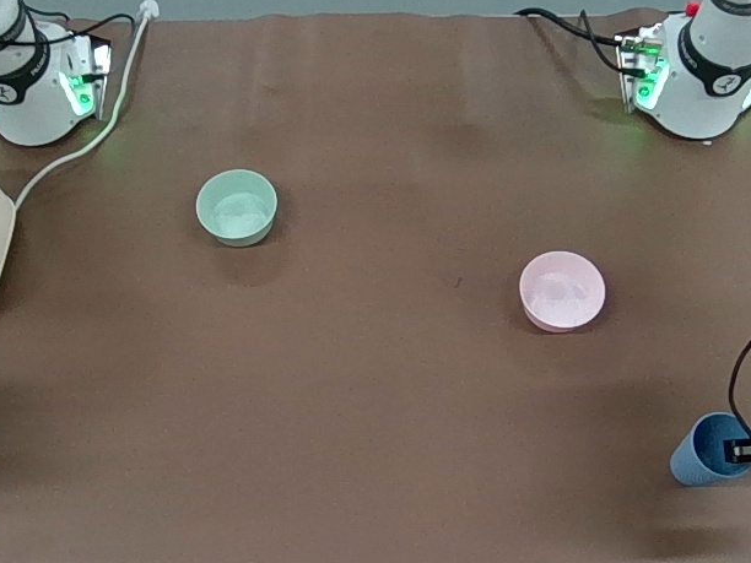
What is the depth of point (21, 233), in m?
1.24
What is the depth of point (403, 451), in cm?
110.8
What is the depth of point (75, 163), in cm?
128.7
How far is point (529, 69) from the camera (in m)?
1.34
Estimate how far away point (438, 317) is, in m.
1.18
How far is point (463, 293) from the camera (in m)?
1.19
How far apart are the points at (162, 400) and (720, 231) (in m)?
0.87
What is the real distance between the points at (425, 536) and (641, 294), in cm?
48.1
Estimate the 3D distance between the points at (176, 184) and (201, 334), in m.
0.27
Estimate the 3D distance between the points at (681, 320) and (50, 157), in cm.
100.2
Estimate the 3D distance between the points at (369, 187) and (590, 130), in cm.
37.1
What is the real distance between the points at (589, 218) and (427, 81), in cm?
35.1
